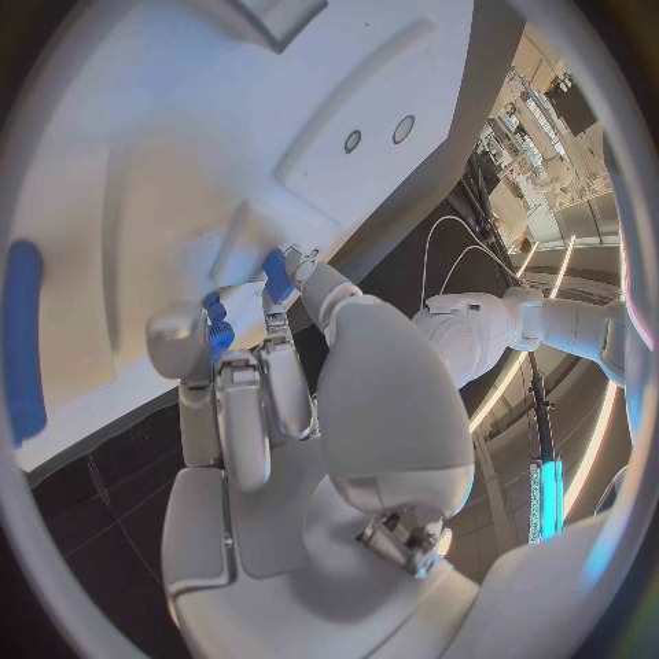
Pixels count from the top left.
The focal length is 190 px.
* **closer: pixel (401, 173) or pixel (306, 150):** pixel (306, 150)
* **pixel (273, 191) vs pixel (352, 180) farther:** pixel (352, 180)
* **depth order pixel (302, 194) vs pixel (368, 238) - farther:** pixel (368, 238)
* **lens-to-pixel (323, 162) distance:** 86 mm
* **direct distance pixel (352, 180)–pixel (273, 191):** 62 mm
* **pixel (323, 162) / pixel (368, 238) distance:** 221 mm
